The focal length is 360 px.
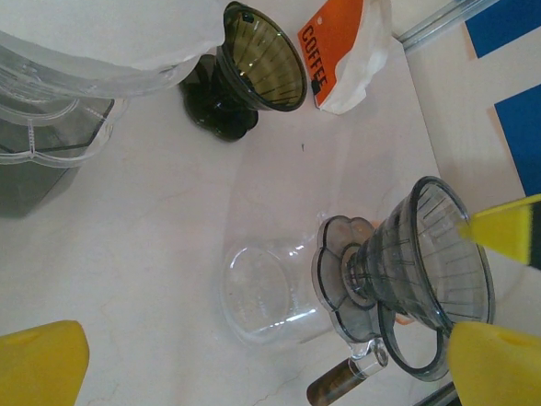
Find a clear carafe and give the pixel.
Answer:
(266,293)

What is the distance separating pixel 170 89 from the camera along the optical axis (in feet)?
1.142

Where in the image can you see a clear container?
[32,108]

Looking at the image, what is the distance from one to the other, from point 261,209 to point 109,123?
0.705 feet

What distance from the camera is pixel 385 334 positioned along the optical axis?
0.220 meters

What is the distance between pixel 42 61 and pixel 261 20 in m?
0.293

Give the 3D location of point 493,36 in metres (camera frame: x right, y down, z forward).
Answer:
(0.474, -0.354, 0.774)

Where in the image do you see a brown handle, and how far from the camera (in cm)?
[337,386], 28.9 cm

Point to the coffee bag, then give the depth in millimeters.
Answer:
(343, 40), 471 millimeters

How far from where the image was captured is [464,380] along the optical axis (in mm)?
88

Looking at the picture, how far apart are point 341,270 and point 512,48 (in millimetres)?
756

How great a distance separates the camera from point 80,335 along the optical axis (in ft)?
0.299

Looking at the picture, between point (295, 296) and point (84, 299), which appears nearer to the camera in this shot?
point (84, 299)

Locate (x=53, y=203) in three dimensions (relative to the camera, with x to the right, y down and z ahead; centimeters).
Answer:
(-15.1, 0.1, 24.7)

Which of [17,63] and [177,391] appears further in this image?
[177,391]

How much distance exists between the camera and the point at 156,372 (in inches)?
10.29

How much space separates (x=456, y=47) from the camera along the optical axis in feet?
2.705

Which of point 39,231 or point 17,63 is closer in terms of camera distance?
point 17,63

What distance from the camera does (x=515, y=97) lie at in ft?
2.421

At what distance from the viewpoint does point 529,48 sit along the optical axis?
72.8 centimetres

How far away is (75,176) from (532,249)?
0.993 ft
